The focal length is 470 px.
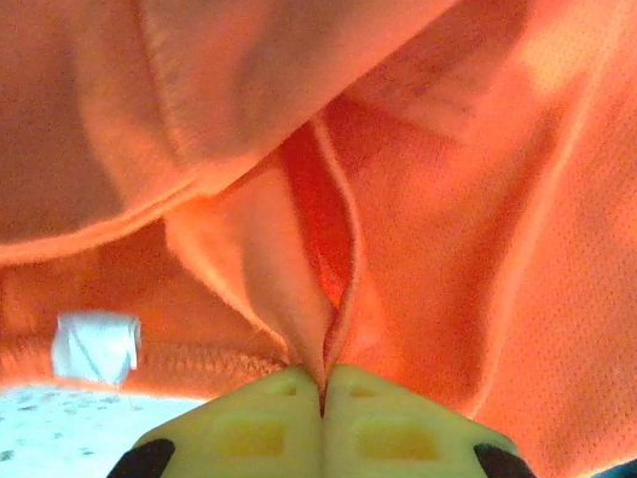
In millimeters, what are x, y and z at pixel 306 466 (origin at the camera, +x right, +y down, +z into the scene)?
(-2, 28, 59)

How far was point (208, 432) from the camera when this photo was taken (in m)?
0.067

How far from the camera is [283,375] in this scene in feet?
0.276

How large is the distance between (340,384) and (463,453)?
0.082 ft

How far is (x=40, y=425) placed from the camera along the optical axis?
16.0cm

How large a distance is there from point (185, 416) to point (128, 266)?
0.238 ft

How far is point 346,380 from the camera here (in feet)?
0.271

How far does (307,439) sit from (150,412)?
0.431 feet

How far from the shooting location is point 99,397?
6.61 inches

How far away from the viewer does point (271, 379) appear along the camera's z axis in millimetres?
83

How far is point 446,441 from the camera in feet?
0.213

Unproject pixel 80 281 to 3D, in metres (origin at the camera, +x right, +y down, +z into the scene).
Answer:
(-0.067, 0.012, 0.132)

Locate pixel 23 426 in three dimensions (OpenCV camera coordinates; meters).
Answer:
(-0.098, 0.062, 0.158)

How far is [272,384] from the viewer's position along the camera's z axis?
0.082 m

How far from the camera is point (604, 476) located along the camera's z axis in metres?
0.298
